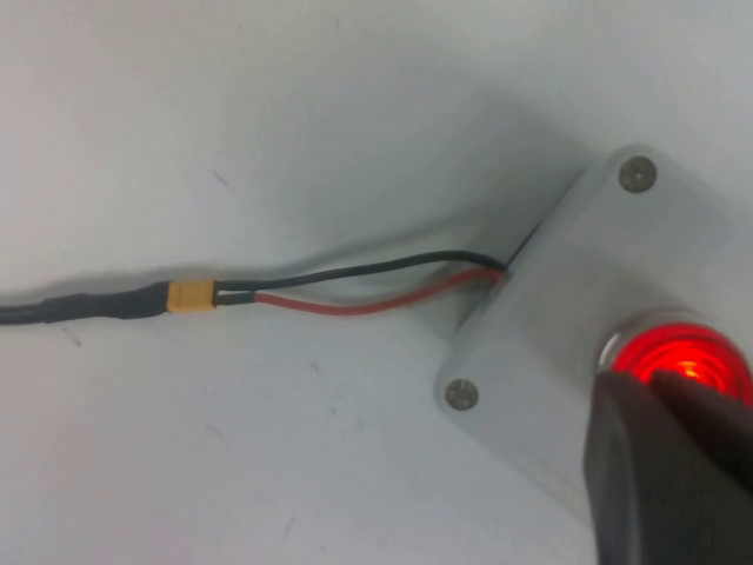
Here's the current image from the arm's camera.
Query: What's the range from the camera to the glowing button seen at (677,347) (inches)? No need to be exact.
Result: Roughly 5 in.
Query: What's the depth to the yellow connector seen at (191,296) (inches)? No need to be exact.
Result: Around 9 in.
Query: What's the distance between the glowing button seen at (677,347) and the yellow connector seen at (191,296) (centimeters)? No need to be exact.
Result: Roughly 15 cm.
